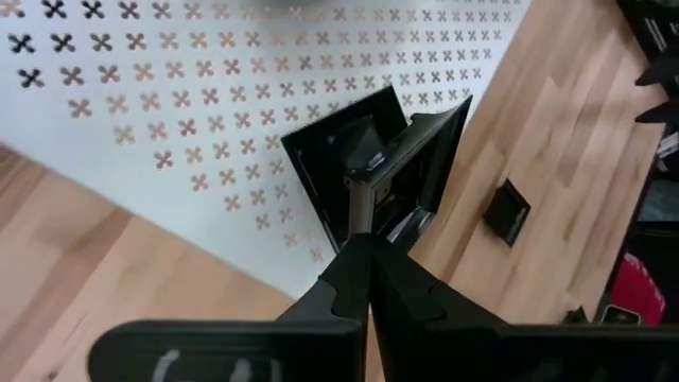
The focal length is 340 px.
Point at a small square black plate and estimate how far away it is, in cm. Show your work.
Position in the image: (505, 215)
Endpoints: (496, 234), (517, 192)
Apparent span = sqrt((517 - 496)**2 + (234 - 192)**2) = 47 px
Physical span ~ 6.0 cm
Distance = focal length * physical span / apparent span = 340 * 6.0 / 47 = 43.4 cm
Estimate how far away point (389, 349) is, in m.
0.080
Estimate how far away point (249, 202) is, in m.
0.150
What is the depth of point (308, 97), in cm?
16.1
